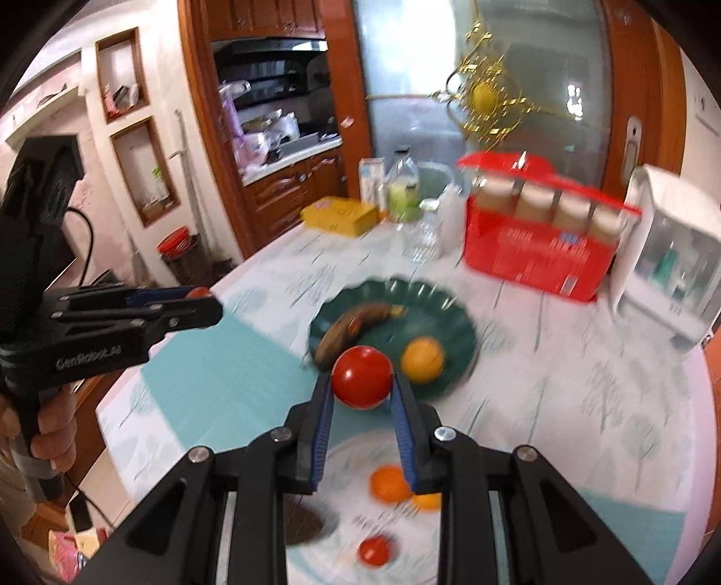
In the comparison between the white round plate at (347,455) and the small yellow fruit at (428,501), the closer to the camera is the small yellow fruit.
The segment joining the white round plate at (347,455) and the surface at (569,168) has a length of 69.3 centimetres.
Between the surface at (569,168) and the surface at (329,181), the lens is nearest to the surface at (569,168).
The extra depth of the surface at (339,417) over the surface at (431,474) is 26.3 centimetres.
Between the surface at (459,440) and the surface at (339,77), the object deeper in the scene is the surface at (339,77).
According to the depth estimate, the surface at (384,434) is 30.8 centimetres from the camera.
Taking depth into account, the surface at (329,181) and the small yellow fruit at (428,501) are 193.1 centimetres apart.
